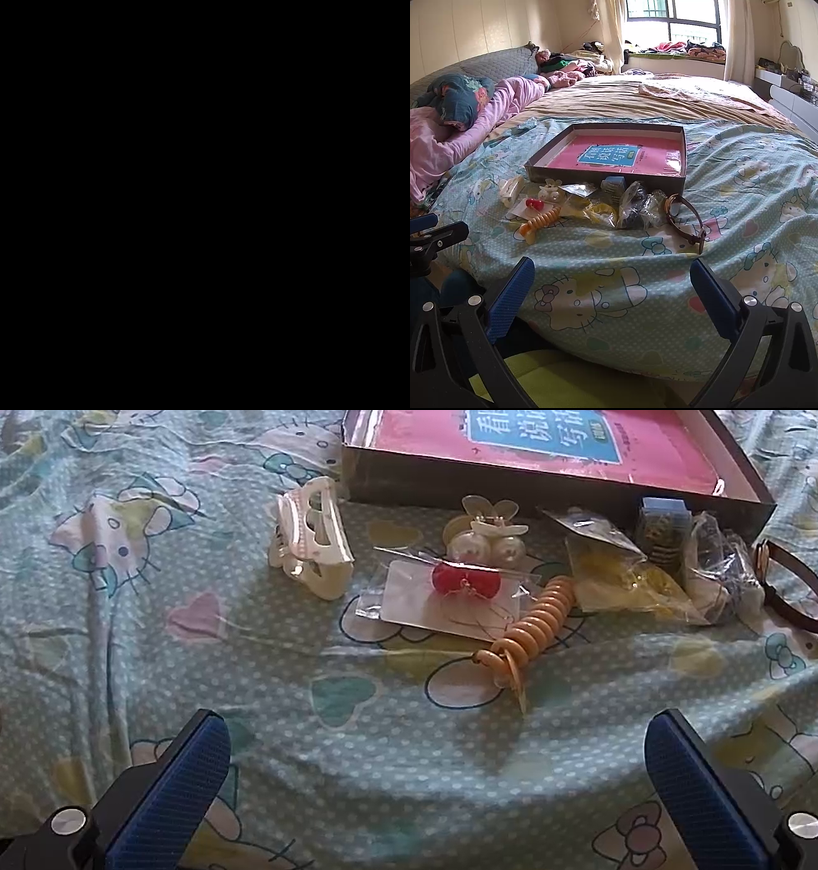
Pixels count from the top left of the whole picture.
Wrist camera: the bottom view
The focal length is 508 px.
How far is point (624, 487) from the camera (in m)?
0.291
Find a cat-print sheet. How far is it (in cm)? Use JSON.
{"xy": [105, 515], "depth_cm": 27.7}
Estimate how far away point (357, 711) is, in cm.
22.1
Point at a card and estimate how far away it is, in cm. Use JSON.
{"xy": [424, 600], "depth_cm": 25.3}
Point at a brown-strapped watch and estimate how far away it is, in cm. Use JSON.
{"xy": [804, 589], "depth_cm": 30.0}
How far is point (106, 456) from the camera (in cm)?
32.6
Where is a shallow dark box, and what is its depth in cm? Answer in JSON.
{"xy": [389, 481], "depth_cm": 30.0}
